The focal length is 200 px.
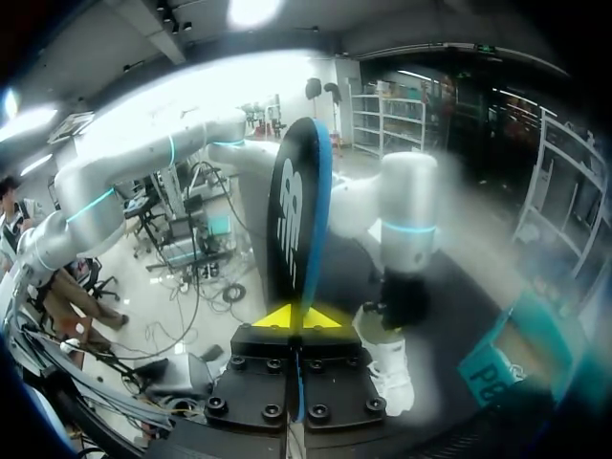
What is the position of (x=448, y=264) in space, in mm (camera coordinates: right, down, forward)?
(568, 125, 611)

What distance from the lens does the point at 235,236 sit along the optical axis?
2.125 m

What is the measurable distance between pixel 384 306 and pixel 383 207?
0.198 meters

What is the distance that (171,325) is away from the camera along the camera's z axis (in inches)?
50.92

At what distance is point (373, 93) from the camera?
3.747 metres

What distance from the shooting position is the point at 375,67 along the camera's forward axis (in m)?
3.615

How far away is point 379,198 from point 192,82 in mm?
4595

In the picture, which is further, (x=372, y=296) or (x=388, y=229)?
(x=372, y=296)

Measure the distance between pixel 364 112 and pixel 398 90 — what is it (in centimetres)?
109.6

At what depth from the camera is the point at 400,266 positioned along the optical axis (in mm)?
301

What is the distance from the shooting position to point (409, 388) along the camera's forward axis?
0.294m

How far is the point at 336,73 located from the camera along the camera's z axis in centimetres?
378.8

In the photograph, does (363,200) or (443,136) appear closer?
(363,200)

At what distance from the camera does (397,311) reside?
1.105 feet

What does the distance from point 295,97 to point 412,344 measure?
4.826 m

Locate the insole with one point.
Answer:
[296,220]

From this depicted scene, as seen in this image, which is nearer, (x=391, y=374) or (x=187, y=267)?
(x=391, y=374)

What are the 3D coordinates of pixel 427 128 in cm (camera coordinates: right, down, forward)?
(212.6, -171.5, 254.1)
